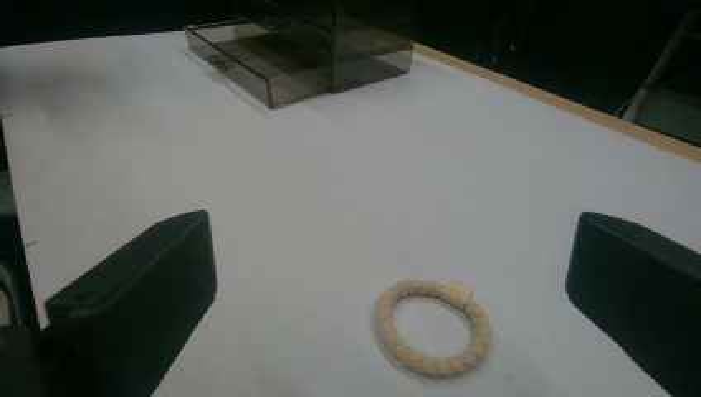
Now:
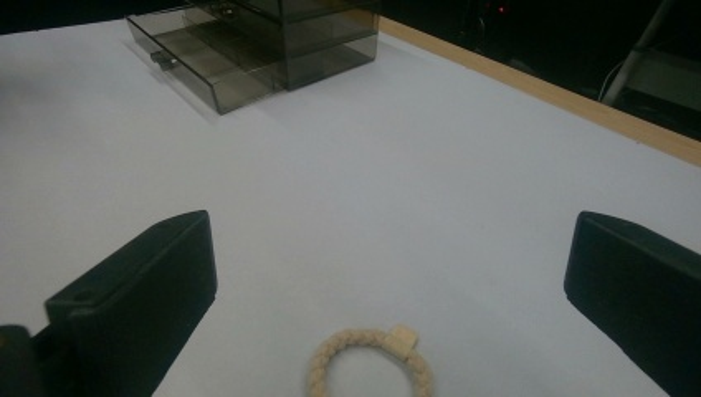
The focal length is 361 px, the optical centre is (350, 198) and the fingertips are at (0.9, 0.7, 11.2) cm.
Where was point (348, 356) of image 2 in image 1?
[409, 302]
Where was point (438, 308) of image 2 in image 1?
[488, 270]
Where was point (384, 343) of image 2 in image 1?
[442, 292]
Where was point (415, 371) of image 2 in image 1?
[474, 315]
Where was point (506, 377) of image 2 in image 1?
[556, 327]
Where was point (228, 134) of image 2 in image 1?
[281, 125]
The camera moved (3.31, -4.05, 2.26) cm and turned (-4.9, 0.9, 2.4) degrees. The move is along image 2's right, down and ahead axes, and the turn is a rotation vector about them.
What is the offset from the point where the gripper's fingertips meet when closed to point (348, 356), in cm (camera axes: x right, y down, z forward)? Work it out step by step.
Same point in image 1: (409, 302)
Lens distortion: small
Corrected for the turn = (409, 302) rotated by (4.9, -0.9, -2.4) degrees = (406, 267)
Disparity in y = 267 - 356 = -89 px
Pixels from centre = 267 - 198 = 69 px
Depth = (focal length · move down - pixels from centre · move ahead) / disparity = (361 · (-4.05) - 69 · 2.26) / (-89) = (-1462.05 - 155.94) / (-89) = -1617.99 / (-89) = 18.2 cm
Right of the camera = (x - centre x) · depth / focal length = (348 - 350) · 18.2 / 361 = -0.1 cm
Down from the camera = (y - centre y) · depth / focal length = (356 - 198) · 18.2 / 361 = 8.0 cm
From the fingertips = (right, down, depth) - fingertips = (-0.1, 8.0, 18.2) - (0.9, 0.7, 11.2) = (-1.0, 7.3, 7.0) cm
Between the fingers? no
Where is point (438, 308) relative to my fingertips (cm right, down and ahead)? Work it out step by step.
Same point in image 1: (488, 270)
Lens distortion: small
Corrected for the turn = (488, 270) rotated by (4.9, -0.9, -2.4) degrees = (482, 232)
Disparity in y = 232 - 308 = -76 px
Pixels from centre = 232 - 198 = 34 px
Depth = (focal length · move down - pixels from centre · move ahead) / disparity = (361 · (-4.05) - 34 · 2.26) / (-76) = (-1462.05 - 76.84) / (-76) = -1538.89 / (-76) = 20.2 cm
Right of the camera = (x - centre x) · depth / focal length = (438 - 350) · 20.2 / 361 = 4.9 cm
Down from the camera = (y - centre y) · depth / focal length = (308 - 198) · 20.2 / 361 = 6.2 cm
From the fingertips = (right, down, depth) - fingertips = (4.9, 6.2, 20.2) - (0.9, 0.7, 11.2) = (4.0, 5.5, 9.0) cm
Between the fingers? no
